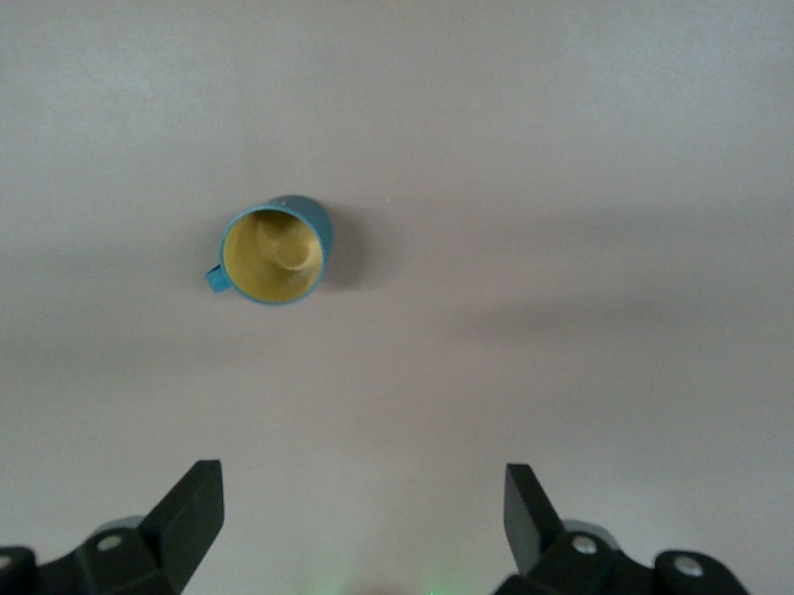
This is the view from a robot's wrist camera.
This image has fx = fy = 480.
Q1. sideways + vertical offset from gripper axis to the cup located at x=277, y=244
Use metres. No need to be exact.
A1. 0.11 metres to the left; 0.08 metres up.

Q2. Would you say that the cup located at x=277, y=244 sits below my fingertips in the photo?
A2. No.

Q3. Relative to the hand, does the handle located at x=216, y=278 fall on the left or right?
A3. Left.

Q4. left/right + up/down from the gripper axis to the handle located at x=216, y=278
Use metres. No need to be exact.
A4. 0.14 metres to the left; 0.05 metres up.

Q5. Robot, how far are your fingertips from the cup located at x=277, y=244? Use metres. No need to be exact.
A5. 0.34 metres.

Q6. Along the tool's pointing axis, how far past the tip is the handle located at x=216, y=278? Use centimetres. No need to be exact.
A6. 25 centimetres.

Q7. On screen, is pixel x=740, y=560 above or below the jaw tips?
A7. Below.

